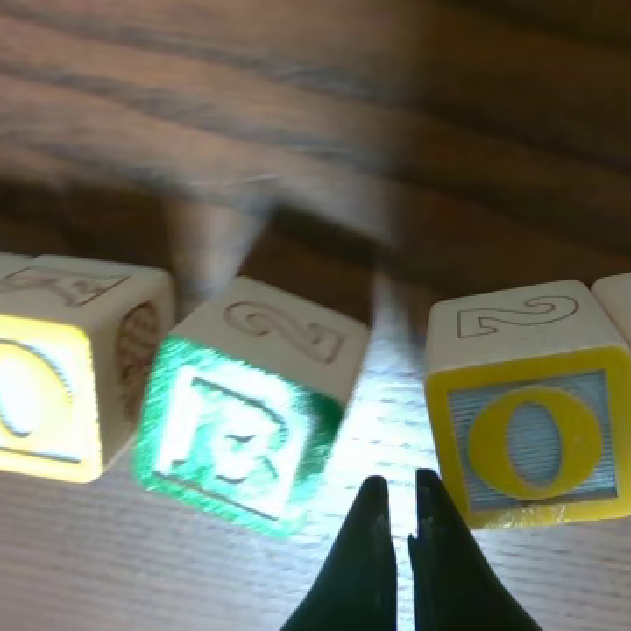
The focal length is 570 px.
### To widen the gap between the green-lettered cube at <256, 368> and the yellow-faced block at <533, 404>, which way in the picture should the green-lettered cube at <256, 368> be slid, right or left?
Left

### Which side of the frame, right or left, holds the yellow-faced block at <533, 404>?
Right

